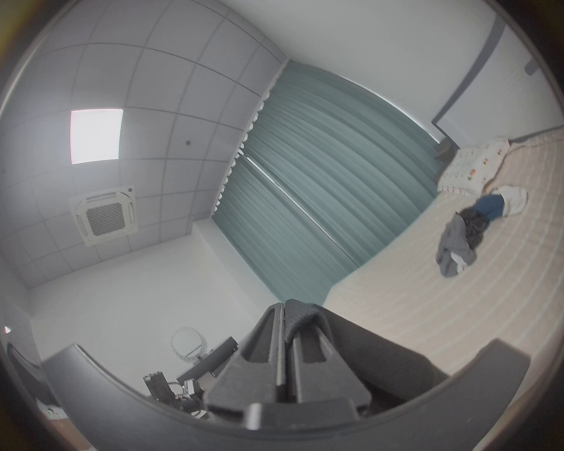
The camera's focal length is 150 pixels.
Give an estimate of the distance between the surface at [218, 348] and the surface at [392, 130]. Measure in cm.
Estimated: 346.0 cm.
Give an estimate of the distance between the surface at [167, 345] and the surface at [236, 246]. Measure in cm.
Estimated: 213.2 cm.
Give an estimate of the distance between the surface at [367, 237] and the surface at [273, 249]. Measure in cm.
Estimated: 145.1 cm.
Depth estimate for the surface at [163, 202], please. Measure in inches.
I'd estimate 79.4 in.
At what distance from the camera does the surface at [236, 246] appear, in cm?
Somewhere near 299.4 cm.
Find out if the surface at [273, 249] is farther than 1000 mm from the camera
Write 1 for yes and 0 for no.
1
